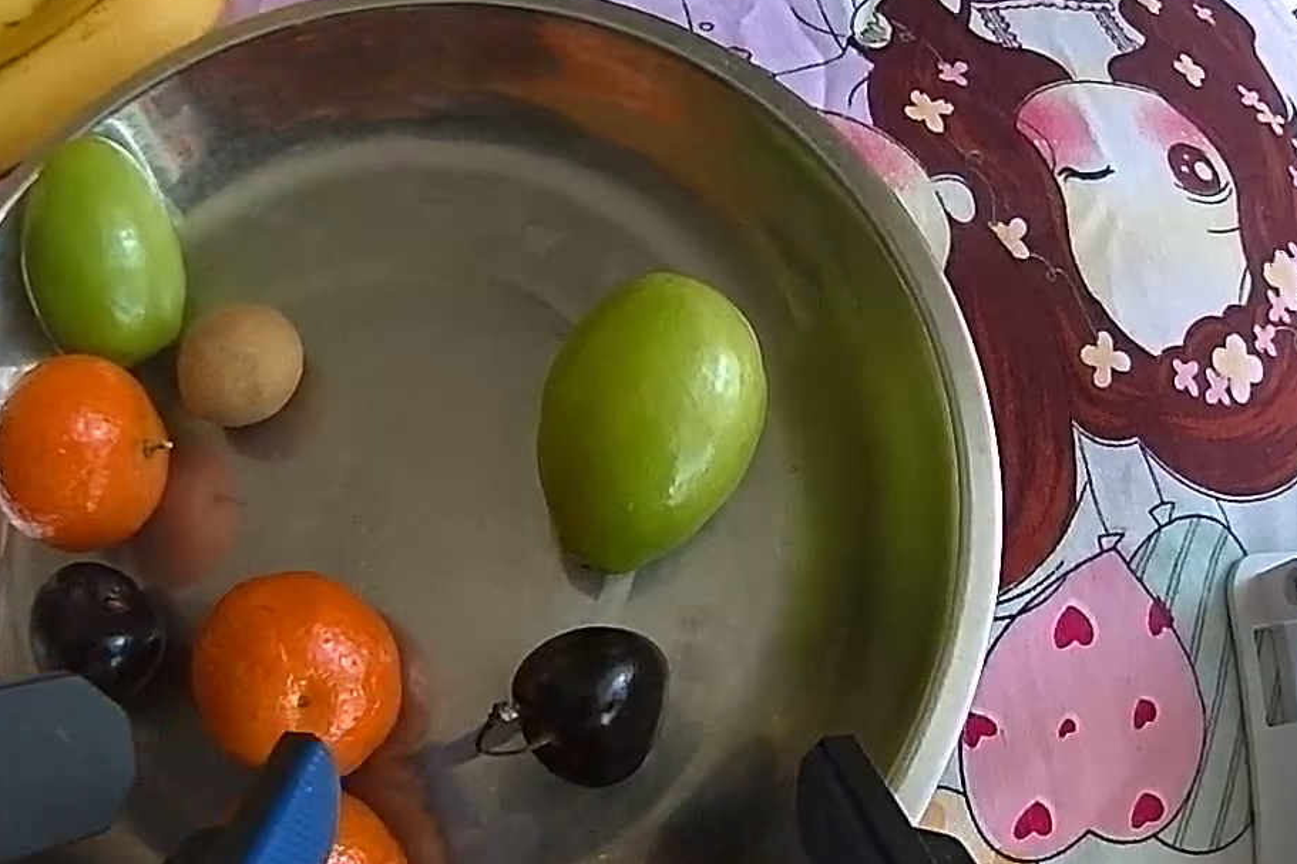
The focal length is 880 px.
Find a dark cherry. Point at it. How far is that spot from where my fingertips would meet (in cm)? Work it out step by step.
Where the fingertips would meet: pixel (567, 754), depth ≈ 12.9 cm
Dark cherry: pixel (587, 691), depth ≈ 14.2 cm
Ahead = object depth - fingertip depth = 14.2 - 12.9 = 1.3 cm
Right of the fingertips ≈ 0.3 cm
Down from the fingertips ≈ -0.7 cm
Total distance = √(ahead² + right² + down²) = √(1.3² + 0.3² + (-0.7)²) = 1.5 cm
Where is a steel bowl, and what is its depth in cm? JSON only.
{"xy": [420, 170], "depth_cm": 20.1}
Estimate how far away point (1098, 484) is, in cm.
16.5
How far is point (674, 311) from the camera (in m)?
0.149
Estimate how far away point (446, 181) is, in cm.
20.0
